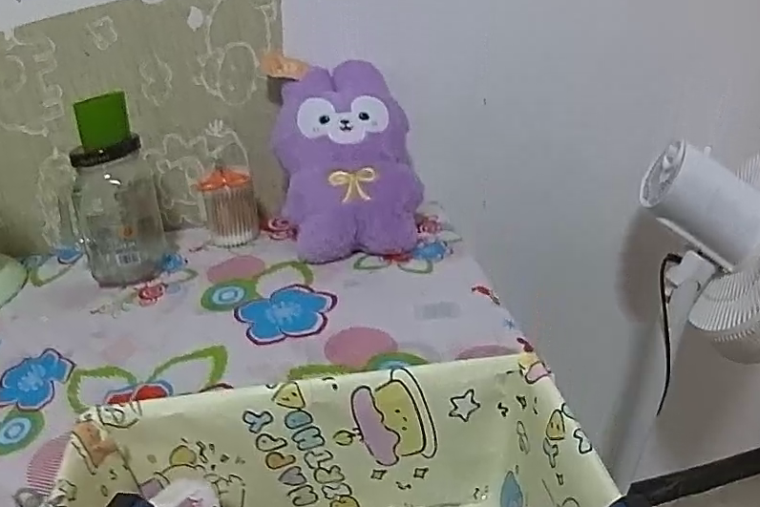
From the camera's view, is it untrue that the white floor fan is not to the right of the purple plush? yes
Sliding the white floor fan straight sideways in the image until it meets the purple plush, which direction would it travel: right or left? left
